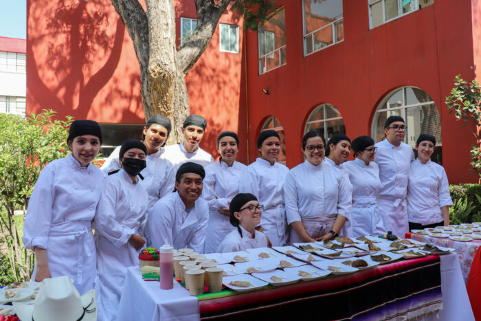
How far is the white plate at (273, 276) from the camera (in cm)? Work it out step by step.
Opposite edges: (251, 273), (300, 278)
Physical size ~ 27.5 cm
Size in pixels = sqrt((300 - 251)**2 + (278 - 273)**2) = 49 px
Focal length ~ 360 px
Depth = focal length * physical size / size in pixels = 360 * 27.5 / 49 = 202.0 cm
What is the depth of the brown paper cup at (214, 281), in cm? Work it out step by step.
Opposite edges: (214, 267), (214, 292)
Physical size ~ 13.5 cm
Size in pixels = 292 - 267 = 25 px
Depth = focal length * physical size / size in pixels = 360 * 13.5 / 25 = 194.4 cm
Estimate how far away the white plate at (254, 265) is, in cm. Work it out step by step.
Opposite edges: (235, 268), (278, 263)
Physical size ~ 26.9 cm
Size in pixels = sqrt((278 - 235)**2 + (268 - 263)**2) = 43 px
Depth = focal length * physical size / size in pixels = 360 * 26.9 / 43 = 225.2 cm
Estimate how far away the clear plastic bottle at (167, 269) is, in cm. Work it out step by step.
Opposite edges: (166, 243), (166, 289)
Physical size ~ 24.8 cm
Size in pixels = 289 - 243 = 46 px
Depth = focal length * physical size / size in pixels = 360 * 24.8 / 46 = 194.1 cm
